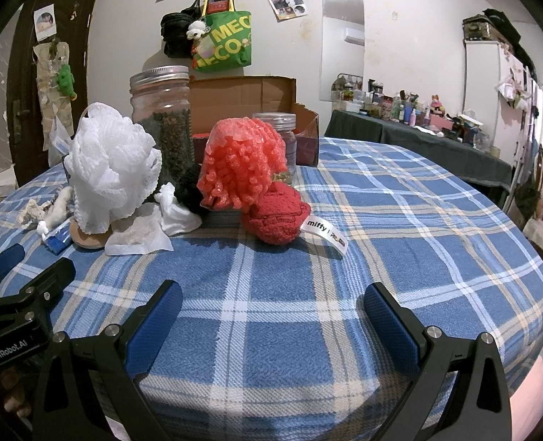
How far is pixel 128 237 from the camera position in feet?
0.436

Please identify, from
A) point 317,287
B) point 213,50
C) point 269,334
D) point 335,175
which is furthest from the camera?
point 213,50

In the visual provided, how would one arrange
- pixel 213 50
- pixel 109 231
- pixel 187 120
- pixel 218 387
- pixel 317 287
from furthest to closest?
pixel 213 50 > pixel 187 120 > pixel 109 231 > pixel 317 287 > pixel 218 387

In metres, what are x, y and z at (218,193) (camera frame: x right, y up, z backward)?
(-0.030, 0.016, -0.123)

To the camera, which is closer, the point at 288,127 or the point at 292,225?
the point at 292,225

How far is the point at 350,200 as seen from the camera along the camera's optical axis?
0.205m

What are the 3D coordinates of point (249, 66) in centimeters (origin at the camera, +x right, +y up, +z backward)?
(-13.5, 94.7, -112.1)

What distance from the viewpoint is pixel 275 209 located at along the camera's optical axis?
0.443ft

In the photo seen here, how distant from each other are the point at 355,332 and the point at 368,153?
37.6 centimetres

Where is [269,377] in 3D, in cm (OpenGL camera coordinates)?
(-0.1, -6.1, -7.0)

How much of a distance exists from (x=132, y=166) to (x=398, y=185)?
0.938ft

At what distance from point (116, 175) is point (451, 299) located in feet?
0.738

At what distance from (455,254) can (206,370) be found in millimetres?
186

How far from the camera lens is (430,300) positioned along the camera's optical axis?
0.324ft

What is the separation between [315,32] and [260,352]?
1.563 m

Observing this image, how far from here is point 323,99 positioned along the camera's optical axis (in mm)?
1244

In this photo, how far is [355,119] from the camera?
3.120ft

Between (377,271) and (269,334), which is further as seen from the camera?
(377,271)

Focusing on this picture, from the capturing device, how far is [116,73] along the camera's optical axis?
102.2 cm

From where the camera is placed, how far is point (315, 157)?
0.287m

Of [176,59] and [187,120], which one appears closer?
[187,120]

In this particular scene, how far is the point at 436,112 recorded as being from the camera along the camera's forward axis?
109.6cm

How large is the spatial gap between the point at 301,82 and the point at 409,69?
83.8cm
